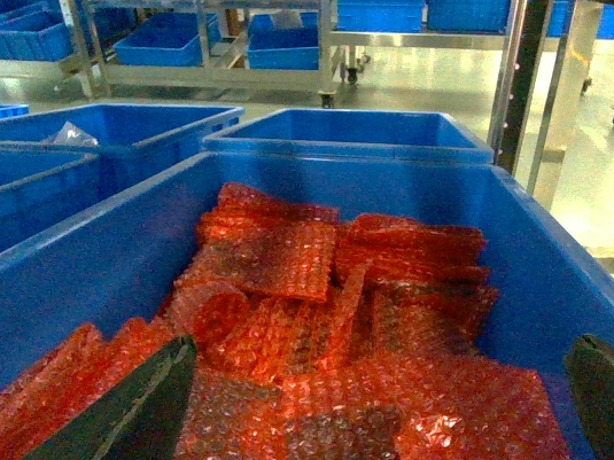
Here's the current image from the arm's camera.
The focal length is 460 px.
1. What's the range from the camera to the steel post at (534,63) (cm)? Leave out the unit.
69.5
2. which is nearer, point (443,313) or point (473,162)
point (443,313)
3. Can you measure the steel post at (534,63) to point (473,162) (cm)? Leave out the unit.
29.2
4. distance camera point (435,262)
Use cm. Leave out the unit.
44.4
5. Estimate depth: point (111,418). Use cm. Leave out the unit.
7.3
